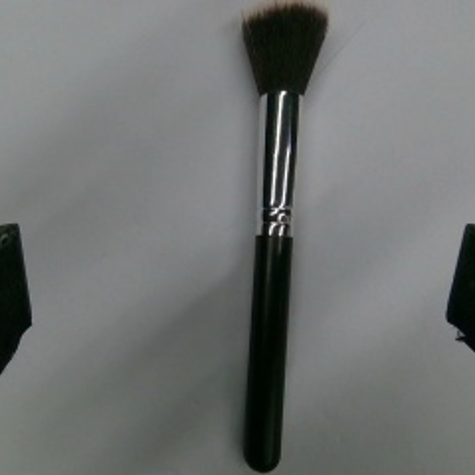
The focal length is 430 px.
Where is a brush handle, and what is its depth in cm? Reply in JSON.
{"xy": [272, 266], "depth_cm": 13.6}
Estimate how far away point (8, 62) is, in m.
0.145
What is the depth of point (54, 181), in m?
0.143
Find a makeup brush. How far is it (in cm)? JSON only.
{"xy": [284, 26], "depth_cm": 13.4}
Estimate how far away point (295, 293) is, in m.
0.140
